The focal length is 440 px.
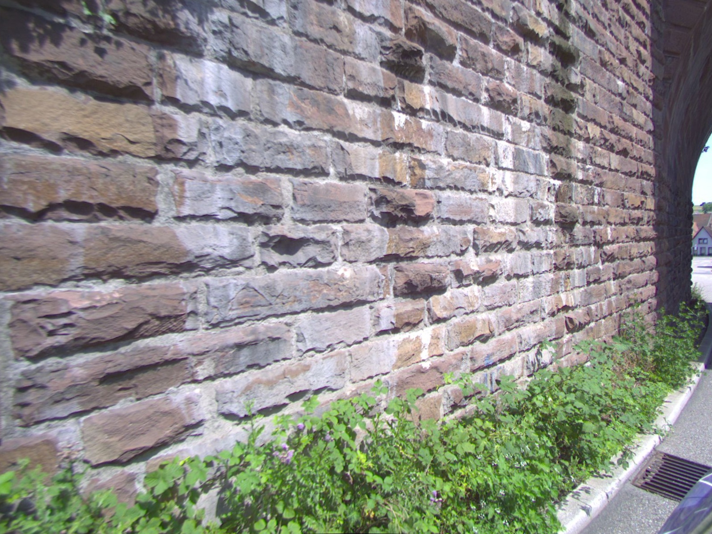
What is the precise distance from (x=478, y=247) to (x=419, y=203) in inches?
28.3

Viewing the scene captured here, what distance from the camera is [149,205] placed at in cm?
156

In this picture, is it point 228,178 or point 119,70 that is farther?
point 228,178

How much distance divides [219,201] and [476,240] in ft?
6.37

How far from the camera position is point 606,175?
4817mm

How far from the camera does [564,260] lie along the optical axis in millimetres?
4113

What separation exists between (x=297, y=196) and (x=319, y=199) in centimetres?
10

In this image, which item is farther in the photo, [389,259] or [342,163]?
[389,259]

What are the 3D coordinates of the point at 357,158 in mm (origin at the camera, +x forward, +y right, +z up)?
(2240, 6, 531)

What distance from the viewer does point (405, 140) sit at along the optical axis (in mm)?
2516

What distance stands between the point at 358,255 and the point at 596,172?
3466 mm

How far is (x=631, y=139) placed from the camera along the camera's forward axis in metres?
5.48

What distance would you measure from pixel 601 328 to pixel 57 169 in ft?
17.1

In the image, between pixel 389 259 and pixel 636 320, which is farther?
pixel 636 320

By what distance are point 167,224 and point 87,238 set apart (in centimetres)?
27

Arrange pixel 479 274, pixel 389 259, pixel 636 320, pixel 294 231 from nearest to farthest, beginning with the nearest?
pixel 294 231 → pixel 389 259 → pixel 479 274 → pixel 636 320

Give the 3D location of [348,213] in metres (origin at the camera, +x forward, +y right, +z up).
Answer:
(2.26, -0.04, 0.27)

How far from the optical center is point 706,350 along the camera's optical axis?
23.0ft

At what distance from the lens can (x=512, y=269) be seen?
343 centimetres

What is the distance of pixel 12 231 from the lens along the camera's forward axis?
1.31 meters

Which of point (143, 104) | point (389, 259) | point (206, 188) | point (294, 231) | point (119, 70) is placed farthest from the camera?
point (389, 259)

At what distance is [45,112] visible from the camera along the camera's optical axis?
4.46ft

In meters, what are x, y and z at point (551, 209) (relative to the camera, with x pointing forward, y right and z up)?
(3.83, 1.70, 0.48)
